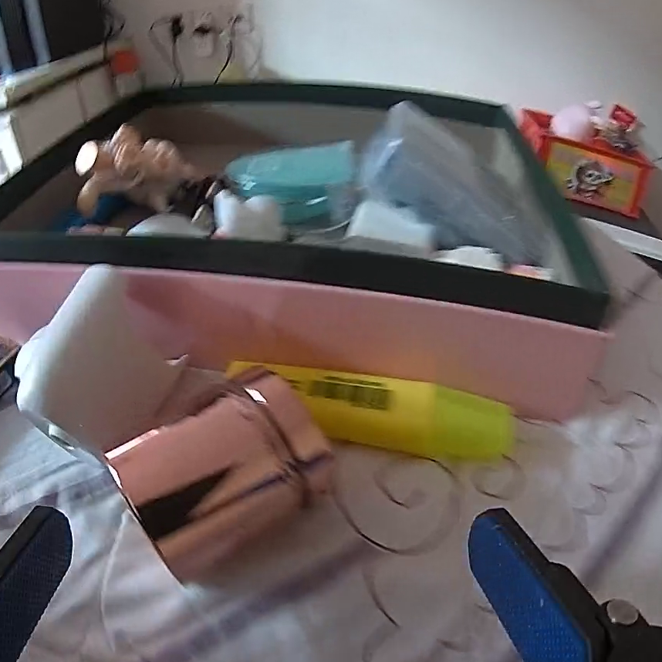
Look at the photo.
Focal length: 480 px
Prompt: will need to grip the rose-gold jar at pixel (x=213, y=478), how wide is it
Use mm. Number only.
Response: 52

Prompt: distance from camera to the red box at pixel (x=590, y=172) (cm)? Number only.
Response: 86.0

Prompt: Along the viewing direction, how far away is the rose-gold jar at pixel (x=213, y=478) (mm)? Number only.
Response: 121

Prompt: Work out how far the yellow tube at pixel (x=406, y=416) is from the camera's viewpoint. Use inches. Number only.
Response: 5.9

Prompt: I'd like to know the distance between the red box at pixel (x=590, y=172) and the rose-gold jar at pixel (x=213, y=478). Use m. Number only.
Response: 1.197

